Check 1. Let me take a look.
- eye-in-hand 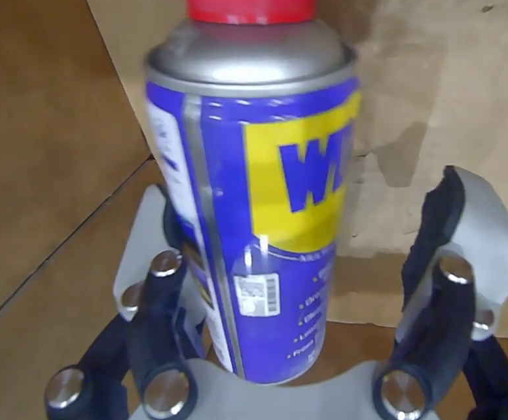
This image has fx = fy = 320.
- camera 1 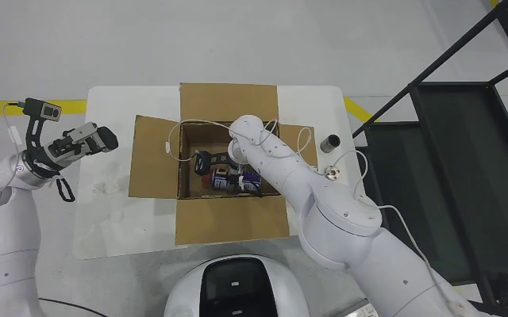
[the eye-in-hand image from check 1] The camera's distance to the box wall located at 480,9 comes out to 8.6 cm.
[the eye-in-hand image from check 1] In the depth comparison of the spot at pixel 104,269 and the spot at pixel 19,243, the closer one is the spot at pixel 19,243.
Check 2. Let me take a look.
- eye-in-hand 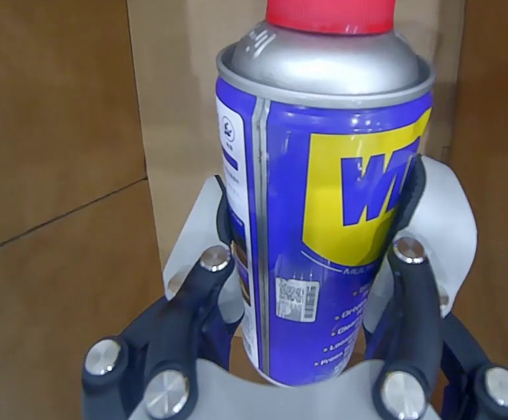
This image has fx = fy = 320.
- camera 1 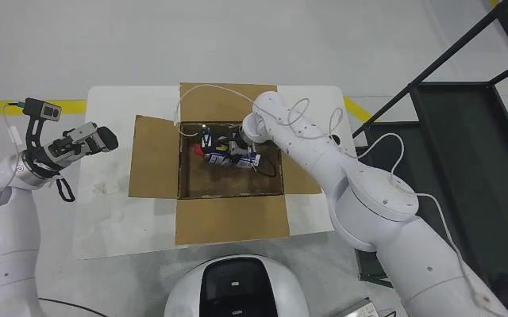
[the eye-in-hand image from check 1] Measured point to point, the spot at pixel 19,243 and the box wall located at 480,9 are 17.4 cm apart.
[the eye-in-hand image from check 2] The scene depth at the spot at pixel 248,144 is 7.7 cm.
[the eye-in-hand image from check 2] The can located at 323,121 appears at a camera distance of 6.6 cm.
